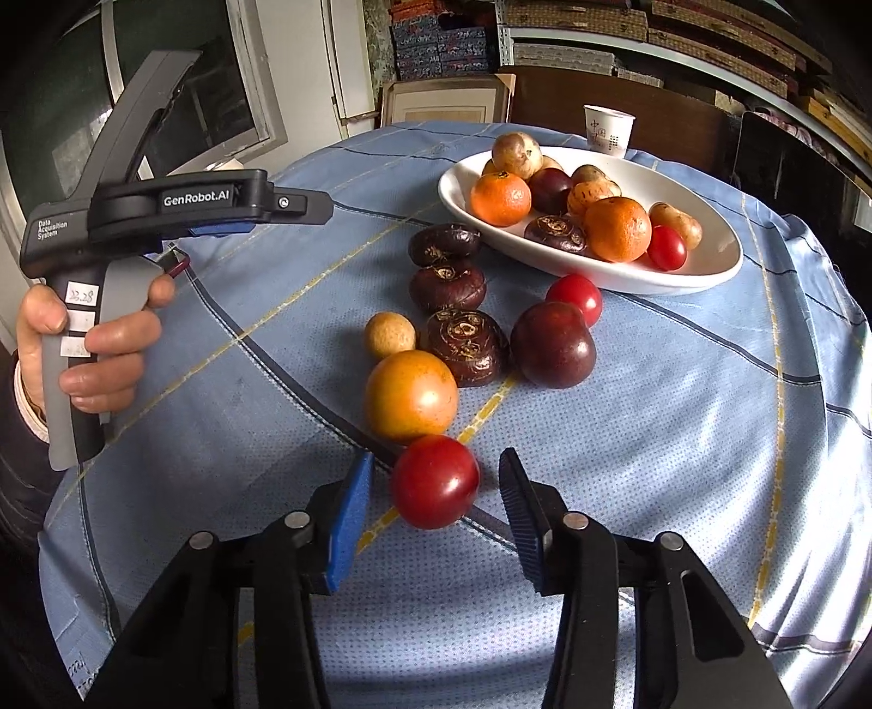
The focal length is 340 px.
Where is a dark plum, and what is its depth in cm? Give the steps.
Pixel: (552, 344)
Edges: (535, 304), (568, 388)
Span in the image = √((568 − 535)² + (388 − 304)²) = 90 px
Real span ≈ 3.8 cm
Distance = focal length × real span ÷ span in the image = 340 × 3.8 ÷ 90 = 14.4 cm
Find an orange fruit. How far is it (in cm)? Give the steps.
Pixel: (410, 396)
Edges: (365, 410), (455, 382)
Span in the image = √((455 − 365)² + (410 − 382)²) = 94 px
Real span ≈ 3.5 cm
Distance = focal length × real span ÷ span in the image = 340 × 3.5 ÷ 94 = 12.7 cm
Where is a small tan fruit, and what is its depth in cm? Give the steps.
Pixel: (388, 334)
Edges: (365, 340), (412, 326)
Span in the image = √((412 − 365)² + (340 − 326)²) = 49 px
Real span ≈ 2.3 cm
Distance = focal length × real span ÷ span in the image = 340 × 2.3 ÷ 49 = 16.0 cm
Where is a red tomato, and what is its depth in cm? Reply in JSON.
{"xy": [575, 292], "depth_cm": 15.5}
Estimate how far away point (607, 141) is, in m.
0.325
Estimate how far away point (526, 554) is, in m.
0.076
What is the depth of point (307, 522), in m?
0.074
